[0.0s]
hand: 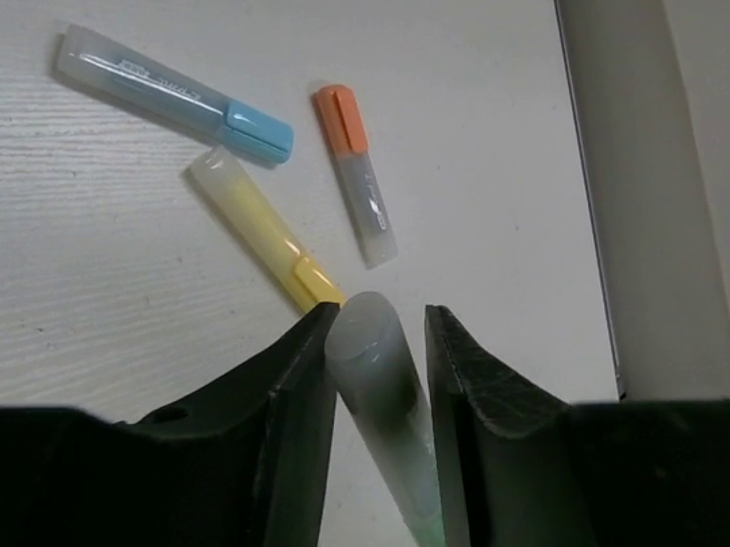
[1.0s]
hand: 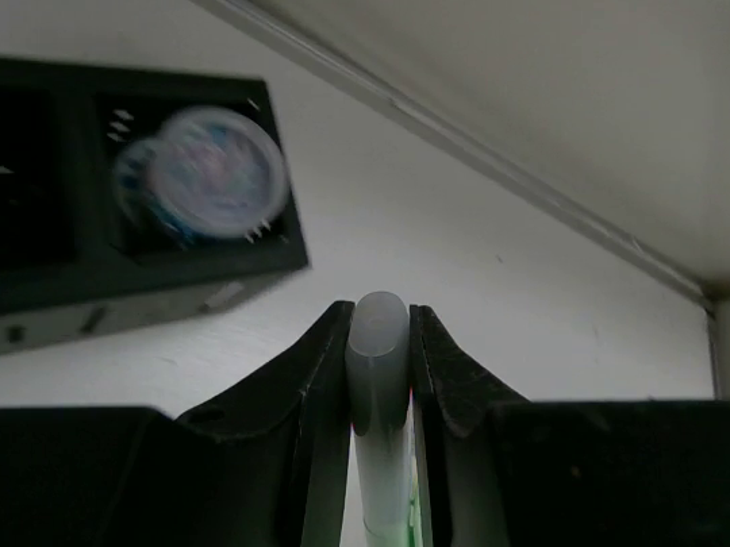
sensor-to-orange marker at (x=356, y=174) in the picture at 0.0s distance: 335 mm.
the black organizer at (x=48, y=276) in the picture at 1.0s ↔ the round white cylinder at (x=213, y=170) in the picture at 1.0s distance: 80 mm.
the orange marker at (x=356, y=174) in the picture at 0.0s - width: 23 mm.
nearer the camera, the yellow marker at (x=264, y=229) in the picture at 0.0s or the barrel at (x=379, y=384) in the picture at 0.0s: The barrel.
